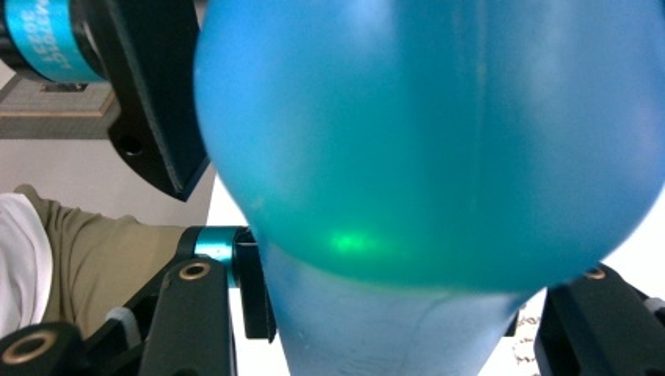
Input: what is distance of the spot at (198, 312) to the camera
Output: 2.4in
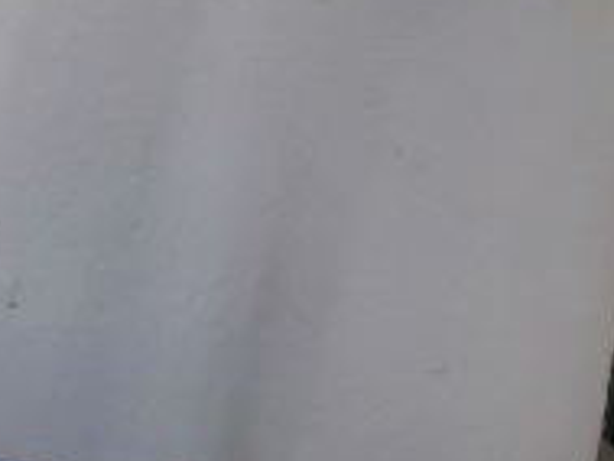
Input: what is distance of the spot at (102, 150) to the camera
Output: 10.3in
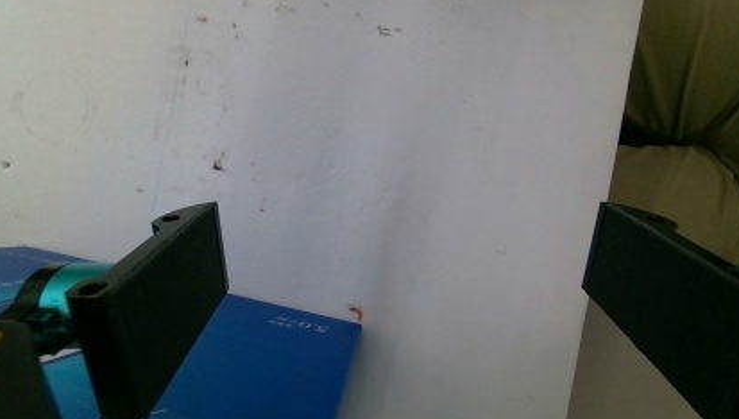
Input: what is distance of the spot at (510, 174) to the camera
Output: 9.9in
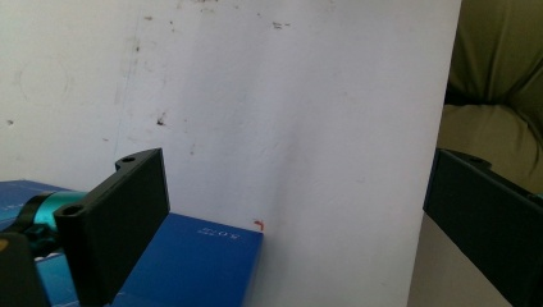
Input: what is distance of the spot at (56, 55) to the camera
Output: 10.8in
